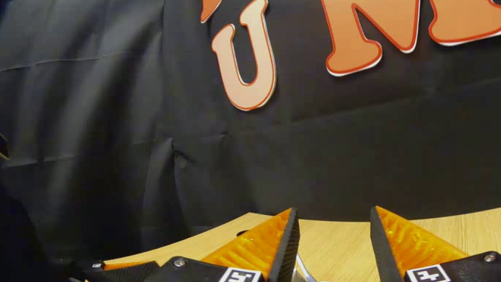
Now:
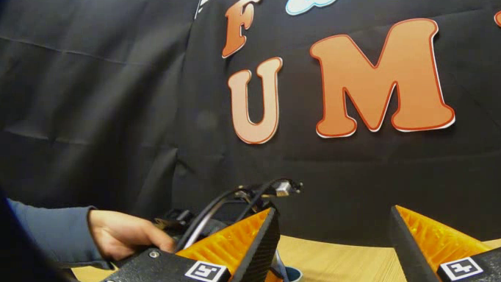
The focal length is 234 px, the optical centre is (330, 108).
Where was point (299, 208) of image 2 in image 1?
[326, 182]
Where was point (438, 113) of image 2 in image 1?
[489, 15]
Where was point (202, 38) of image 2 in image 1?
[177, 12]
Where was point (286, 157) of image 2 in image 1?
[296, 116]
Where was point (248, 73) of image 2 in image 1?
[231, 27]
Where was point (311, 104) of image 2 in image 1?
[313, 38]
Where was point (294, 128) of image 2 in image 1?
[297, 74]
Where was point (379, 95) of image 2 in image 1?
[404, 3]
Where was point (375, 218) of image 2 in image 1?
[431, 175]
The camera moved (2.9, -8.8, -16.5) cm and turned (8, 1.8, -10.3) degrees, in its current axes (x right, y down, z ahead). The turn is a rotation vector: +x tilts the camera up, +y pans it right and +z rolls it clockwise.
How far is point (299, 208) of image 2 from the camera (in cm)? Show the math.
Same point in image 1: (326, 182)
Lens distortion: too large to triangulate
Depth ≈ 62.5 cm
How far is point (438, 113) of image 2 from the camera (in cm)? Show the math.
Same point in image 1: (489, 15)
Lens distortion: too large to triangulate
Depth ≈ 47.2 cm
